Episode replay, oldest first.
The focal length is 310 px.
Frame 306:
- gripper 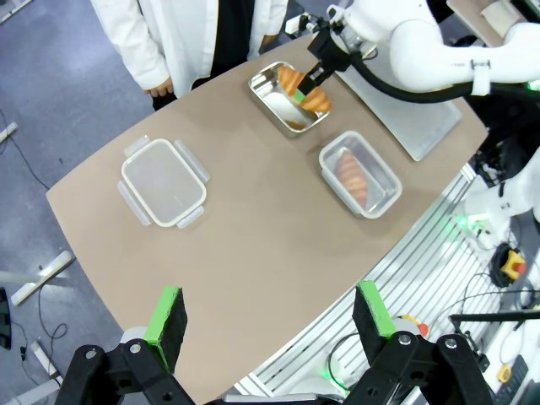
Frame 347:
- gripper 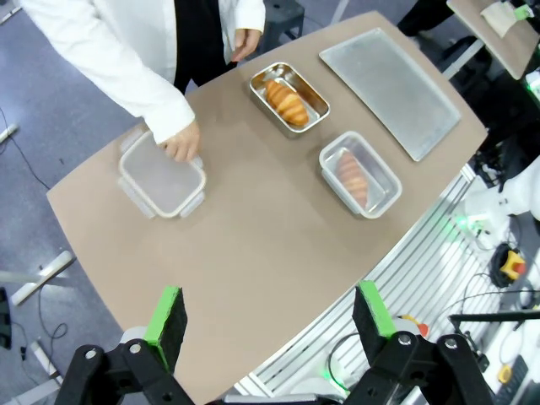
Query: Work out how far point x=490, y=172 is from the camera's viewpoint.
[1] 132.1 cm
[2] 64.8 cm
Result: [1] 132.1 cm
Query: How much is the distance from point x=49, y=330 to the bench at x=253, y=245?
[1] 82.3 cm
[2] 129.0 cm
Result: [2] 129.0 cm
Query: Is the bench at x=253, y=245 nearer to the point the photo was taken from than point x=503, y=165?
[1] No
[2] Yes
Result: [2] Yes
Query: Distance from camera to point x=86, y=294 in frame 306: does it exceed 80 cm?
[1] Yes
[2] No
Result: [1] Yes
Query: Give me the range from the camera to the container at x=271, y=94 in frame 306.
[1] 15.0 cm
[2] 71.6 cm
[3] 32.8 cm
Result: [2] 71.6 cm
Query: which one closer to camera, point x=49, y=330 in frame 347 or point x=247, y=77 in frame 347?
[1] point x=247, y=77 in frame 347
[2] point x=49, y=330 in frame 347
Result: [1] point x=247, y=77 in frame 347
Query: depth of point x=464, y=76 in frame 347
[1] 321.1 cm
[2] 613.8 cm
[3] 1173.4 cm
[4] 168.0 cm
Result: [4] 168.0 cm
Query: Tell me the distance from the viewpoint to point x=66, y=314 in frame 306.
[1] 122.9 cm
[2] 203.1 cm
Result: [1] 122.9 cm
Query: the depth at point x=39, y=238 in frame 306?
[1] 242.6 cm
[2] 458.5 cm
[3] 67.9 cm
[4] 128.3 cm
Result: [4] 128.3 cm
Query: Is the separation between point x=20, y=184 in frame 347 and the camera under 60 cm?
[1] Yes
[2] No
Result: [2] No
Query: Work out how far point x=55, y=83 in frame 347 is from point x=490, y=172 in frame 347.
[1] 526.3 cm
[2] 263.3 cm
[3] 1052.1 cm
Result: [2] 263.3 cm
